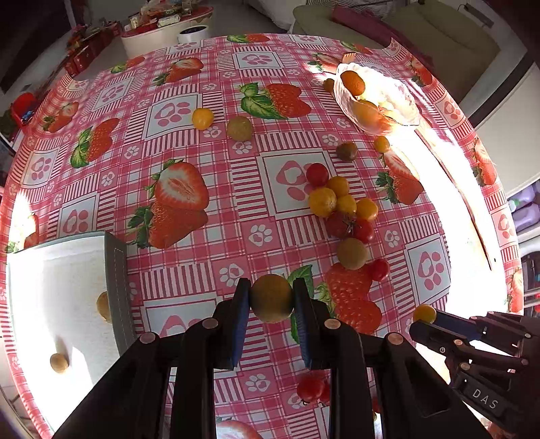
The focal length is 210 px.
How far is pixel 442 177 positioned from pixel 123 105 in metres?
0.471

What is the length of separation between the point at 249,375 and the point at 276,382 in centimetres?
2.3

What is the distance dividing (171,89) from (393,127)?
0.922ft

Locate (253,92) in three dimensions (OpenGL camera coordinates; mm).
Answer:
(-24, 173, -220)

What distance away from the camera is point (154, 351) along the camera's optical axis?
0.058 meters

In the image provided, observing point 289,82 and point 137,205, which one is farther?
point 289,82

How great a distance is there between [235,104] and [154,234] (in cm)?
17.2

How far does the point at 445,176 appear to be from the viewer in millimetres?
223

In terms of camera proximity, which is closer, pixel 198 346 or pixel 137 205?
pixel 198 346

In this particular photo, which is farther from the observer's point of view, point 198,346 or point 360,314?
point 360,314

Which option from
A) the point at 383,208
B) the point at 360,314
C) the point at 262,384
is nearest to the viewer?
the point at 262,384

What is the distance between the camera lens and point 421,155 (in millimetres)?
226

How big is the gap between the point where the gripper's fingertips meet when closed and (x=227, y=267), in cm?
4.5

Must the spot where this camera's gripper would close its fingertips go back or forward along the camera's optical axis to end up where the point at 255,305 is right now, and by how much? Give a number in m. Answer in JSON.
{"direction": "back", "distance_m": 0.028}

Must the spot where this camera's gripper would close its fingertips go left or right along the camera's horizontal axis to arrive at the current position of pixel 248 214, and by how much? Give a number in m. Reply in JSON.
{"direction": "left", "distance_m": 0.020}

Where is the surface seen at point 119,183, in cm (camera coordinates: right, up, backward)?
(-15.6, 4.8, -16.9)

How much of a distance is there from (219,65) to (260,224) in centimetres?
26.6

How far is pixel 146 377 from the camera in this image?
1.80 inches

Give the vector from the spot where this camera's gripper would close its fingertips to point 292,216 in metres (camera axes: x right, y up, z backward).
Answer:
(0.017, 0.046, -0.046)

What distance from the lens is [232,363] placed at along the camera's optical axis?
0.212 feet

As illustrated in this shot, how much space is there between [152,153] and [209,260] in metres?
0.131

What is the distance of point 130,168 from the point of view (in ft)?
0.574

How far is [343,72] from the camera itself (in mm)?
186

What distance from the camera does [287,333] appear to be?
5.82 inches

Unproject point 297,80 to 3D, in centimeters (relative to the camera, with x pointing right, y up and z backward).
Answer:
(3.6, 21.4, -24.0)

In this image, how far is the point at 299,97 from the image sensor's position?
227 millimetres

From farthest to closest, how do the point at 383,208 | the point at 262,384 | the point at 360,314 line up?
the point at 383,208, the point at 360,314, the point at 262,384
